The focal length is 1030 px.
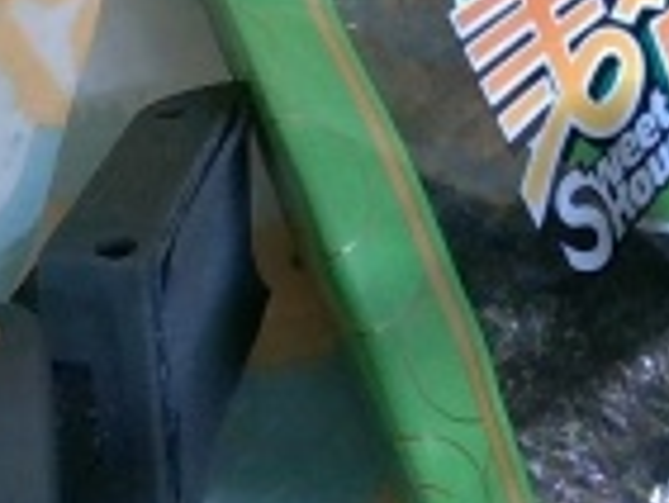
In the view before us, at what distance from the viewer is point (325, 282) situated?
96 mm

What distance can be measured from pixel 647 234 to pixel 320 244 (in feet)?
0.121

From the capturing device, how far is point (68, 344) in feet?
0.242

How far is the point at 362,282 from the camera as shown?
0.095 meters

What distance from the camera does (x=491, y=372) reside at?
3.87 inches

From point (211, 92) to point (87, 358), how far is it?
32mm

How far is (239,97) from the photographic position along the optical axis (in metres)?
0.097

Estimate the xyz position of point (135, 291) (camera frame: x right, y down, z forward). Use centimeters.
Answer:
(-1.3, 0.3, 7.2)

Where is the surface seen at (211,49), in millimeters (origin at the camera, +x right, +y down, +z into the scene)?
(-12, -21, 106)

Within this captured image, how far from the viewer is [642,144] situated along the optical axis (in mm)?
109

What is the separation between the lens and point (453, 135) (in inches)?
4.00

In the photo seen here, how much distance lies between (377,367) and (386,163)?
0.019m

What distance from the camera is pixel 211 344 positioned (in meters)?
0.082

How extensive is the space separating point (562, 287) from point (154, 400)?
0.046 metres

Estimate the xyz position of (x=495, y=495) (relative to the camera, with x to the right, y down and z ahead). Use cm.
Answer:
(1.5, 2.2, 9.6)

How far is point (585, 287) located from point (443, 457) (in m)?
0.023

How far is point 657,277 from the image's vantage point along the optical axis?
10.7 cm

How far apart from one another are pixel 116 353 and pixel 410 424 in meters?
0.032
